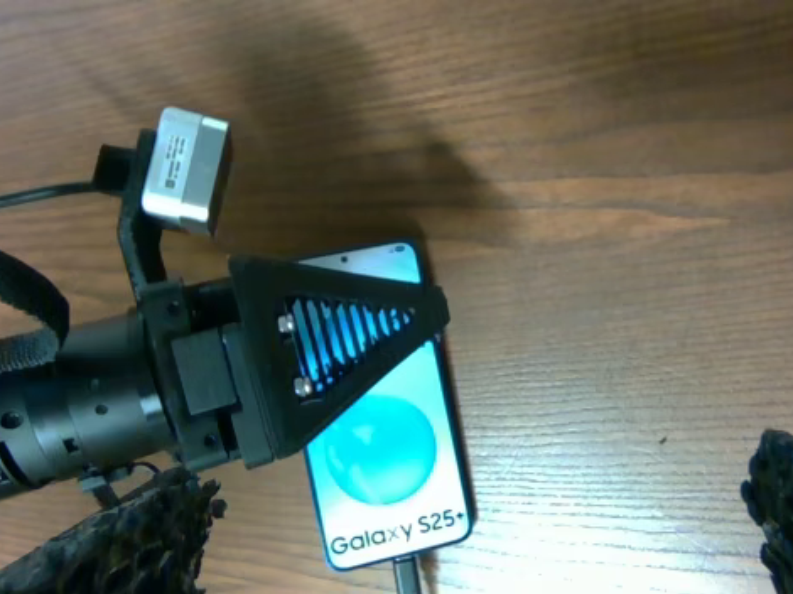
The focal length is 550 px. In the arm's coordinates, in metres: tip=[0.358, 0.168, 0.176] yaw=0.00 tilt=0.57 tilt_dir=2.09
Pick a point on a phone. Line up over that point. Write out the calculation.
Phone: pixel (383, 456)
Where the gripper would land: (569, 393)
Gap right in the image ≈ -0.093 m
Gap up in the image ≈ -0.035 m
Image right, in the arm's axes = (cos(yaw), sin(yaw)) = (cos(0.00), sin(0.00)) = (1.000, 0.000)
Image up, in the arm's axes = (-sin(yaw), cos(yaw)) = (0.000, 1.000)
Move = gap right × image right + gap up × image up = -0.093 × (1.000, 0.000) + (-0.035) × (0.000, 1.000) = (-0.093, -0.035) m
New position = tip + move = (0.358, 0.168) + (-0.093, -0.035) = (0.265, 0.133) m
Length of the move = √((-0.093)² + (-0.035)²) = 0.099 m
Lined up already (within 0.02 m)? 0.099 ≥ 0.02, so no
